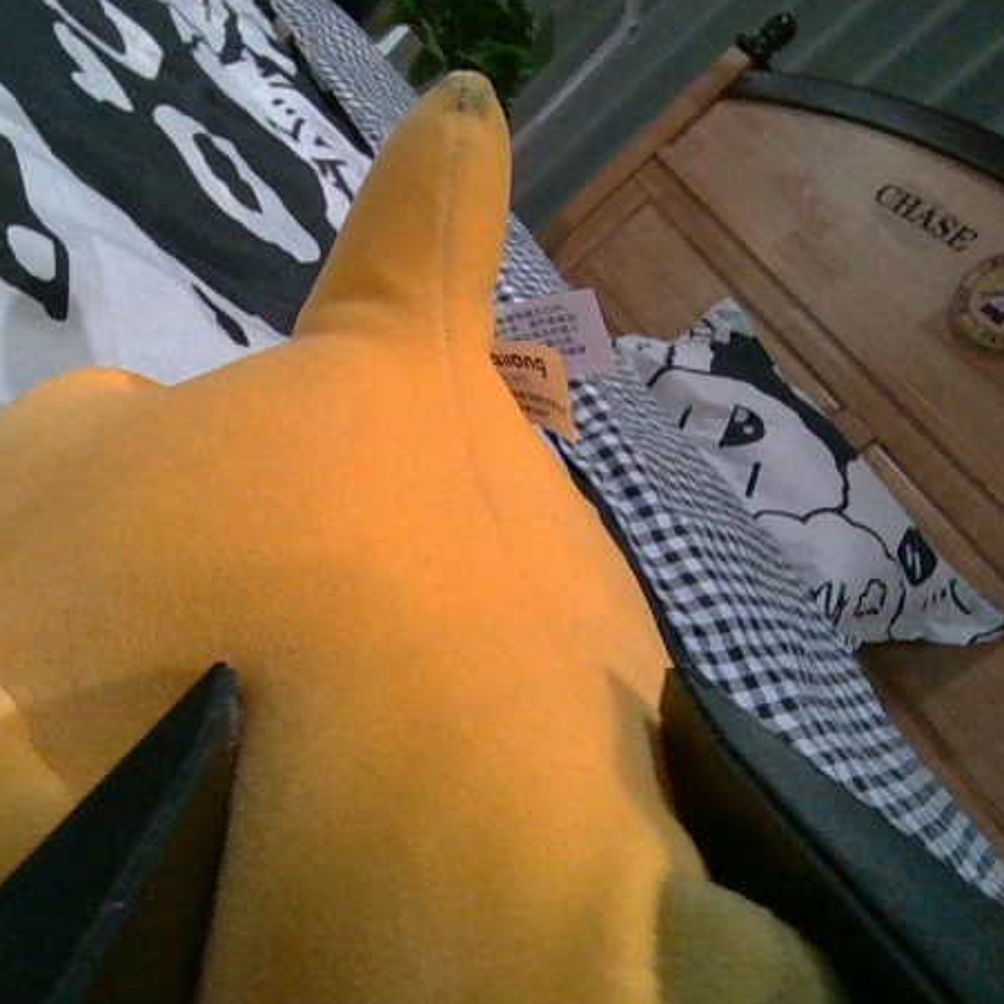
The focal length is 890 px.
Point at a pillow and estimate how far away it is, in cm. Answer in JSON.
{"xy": [795, 477], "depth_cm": 130.8}
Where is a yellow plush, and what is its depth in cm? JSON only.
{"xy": [328, 510], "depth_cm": 11.3}
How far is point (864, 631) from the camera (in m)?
1.25
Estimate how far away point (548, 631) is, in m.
0.11
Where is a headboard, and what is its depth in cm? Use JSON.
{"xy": [904, 292], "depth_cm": 144.4}
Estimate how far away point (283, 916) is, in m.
0.08
